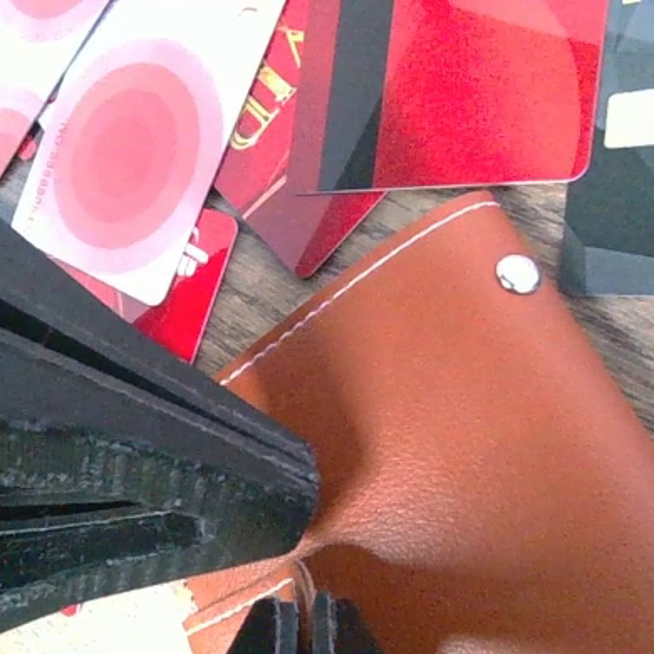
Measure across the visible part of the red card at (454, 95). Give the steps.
True size: about 5.3 cm
Opposite edges: (301, 95), (596, 95)
Apparent size = 596 - 301 = 295 px
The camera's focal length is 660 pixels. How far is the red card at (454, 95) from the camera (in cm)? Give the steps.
Depth = focal length * true size / apparent size = 660 * 5.3 / 295 = 11.9 cm
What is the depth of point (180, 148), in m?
0.139
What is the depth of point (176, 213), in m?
0.139
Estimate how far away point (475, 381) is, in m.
0.093
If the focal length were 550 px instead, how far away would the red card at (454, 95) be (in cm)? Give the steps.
Depth = focal length * true size / apparent size = 550 * 5.3 / 295 = 9.9 cm
